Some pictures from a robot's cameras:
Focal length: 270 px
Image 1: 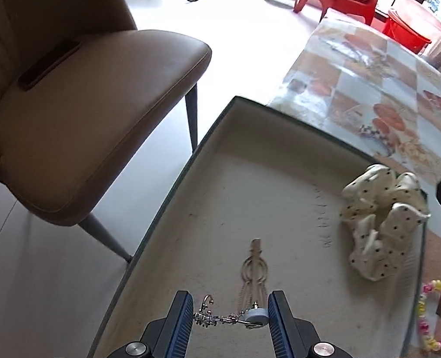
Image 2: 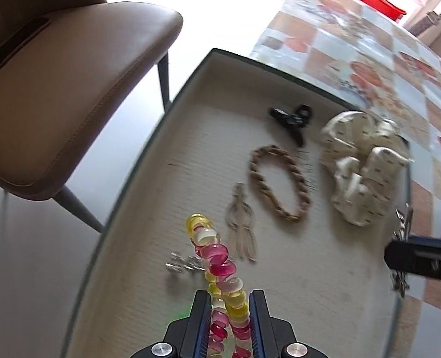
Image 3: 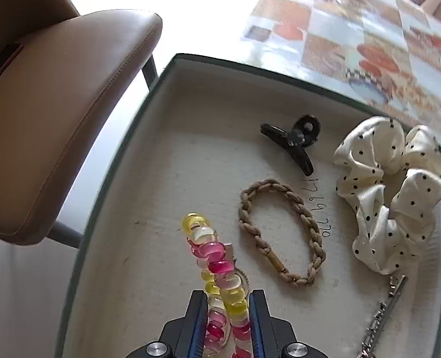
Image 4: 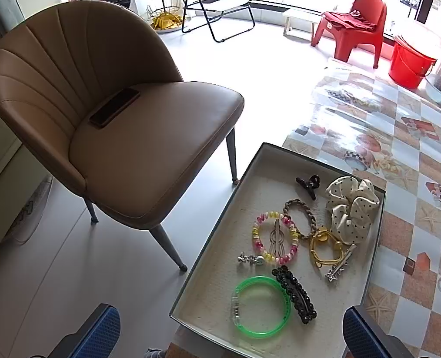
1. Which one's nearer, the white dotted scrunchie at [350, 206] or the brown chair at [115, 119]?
white dotted scrunchie
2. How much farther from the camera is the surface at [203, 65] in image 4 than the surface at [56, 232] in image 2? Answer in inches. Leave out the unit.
38.5
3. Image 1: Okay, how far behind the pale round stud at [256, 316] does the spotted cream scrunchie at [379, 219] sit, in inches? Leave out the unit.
3.4
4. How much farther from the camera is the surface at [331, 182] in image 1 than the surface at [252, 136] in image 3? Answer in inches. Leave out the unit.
2.3
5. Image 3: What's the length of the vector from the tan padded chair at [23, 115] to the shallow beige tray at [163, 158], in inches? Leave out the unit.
13.5
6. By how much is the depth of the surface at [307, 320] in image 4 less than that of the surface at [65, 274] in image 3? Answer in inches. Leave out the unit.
15.1
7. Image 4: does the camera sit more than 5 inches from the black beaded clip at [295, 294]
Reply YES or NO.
YES
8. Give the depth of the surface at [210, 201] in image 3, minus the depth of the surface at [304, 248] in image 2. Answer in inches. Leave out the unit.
-1.2
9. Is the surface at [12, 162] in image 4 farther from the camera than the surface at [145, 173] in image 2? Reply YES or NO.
YES
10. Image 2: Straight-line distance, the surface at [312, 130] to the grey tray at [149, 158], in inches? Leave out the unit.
5.9
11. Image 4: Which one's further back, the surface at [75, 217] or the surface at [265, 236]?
surface at [75, 217]
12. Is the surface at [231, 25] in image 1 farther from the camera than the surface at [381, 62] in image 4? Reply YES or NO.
NO
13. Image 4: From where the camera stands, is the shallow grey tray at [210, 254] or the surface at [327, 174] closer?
shallow grey tray at [210, 254]
